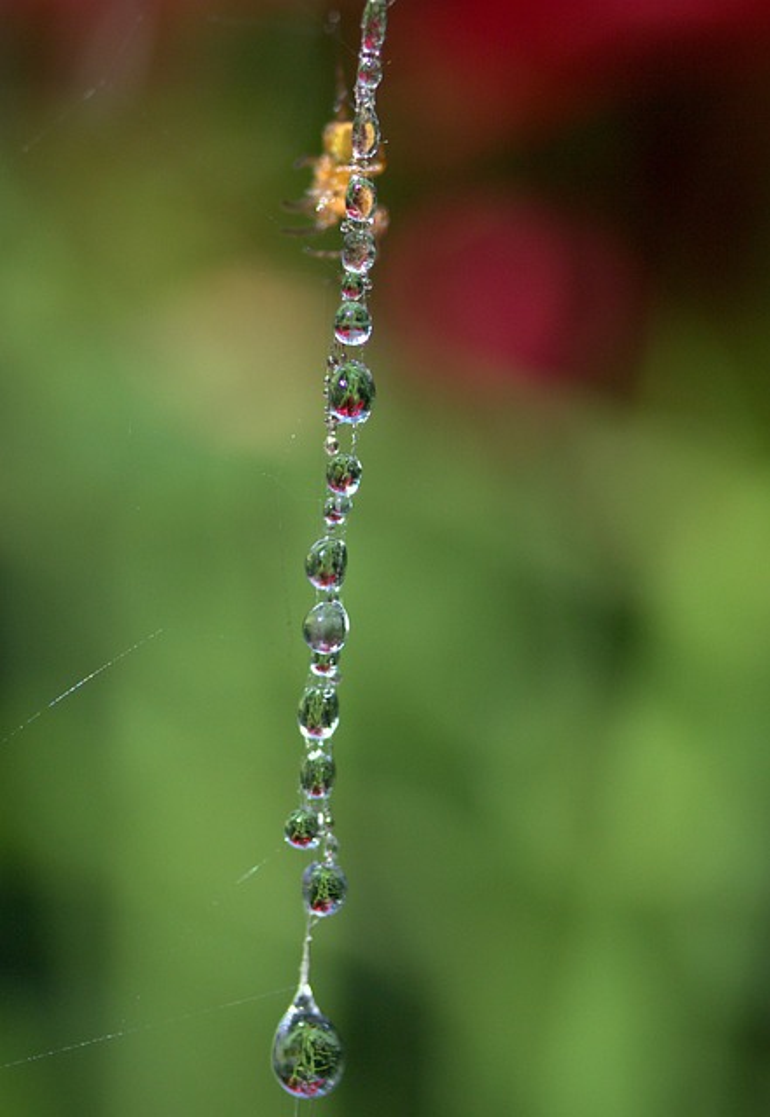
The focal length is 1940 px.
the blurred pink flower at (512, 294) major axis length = 3 cm
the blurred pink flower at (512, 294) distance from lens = 21 cm
